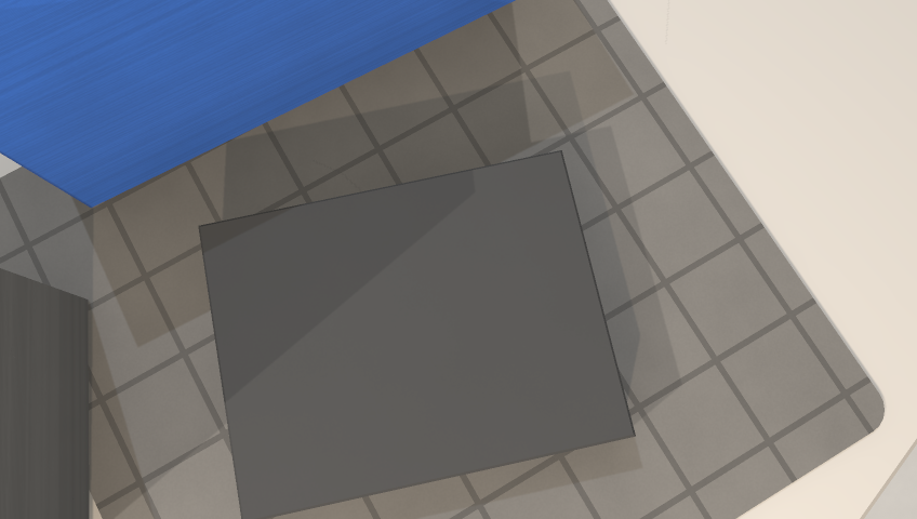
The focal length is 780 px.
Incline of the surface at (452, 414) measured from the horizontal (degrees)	0
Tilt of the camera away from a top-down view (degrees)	13
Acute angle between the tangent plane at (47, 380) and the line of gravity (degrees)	0
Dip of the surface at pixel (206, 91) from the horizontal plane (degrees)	90
